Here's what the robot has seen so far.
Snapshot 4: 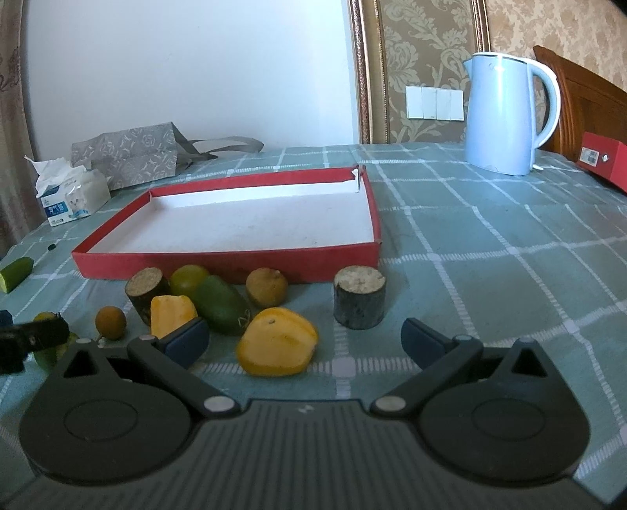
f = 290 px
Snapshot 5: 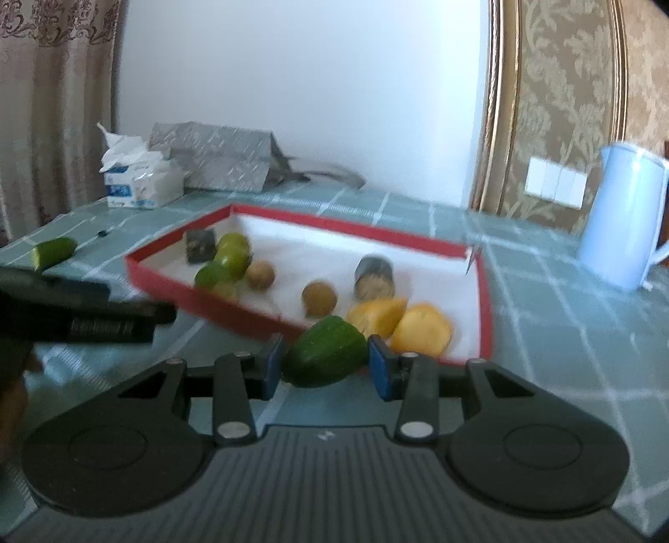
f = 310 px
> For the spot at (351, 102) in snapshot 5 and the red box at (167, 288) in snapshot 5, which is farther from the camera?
The spot at (351, 102) in snapshot 5.
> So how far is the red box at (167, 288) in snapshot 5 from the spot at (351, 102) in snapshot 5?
69.2 cm.
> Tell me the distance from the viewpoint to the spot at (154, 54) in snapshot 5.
78.8 cm.
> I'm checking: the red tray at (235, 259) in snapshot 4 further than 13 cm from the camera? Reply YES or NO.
YES.
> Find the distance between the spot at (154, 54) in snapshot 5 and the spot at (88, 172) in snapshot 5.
49.3 cm.
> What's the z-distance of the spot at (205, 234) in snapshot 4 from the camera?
32.0 cm.
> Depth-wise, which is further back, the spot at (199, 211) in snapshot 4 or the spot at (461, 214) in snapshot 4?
The spot at (199, 211) in snapshot 4.
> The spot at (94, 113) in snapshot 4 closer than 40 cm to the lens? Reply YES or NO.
NO.
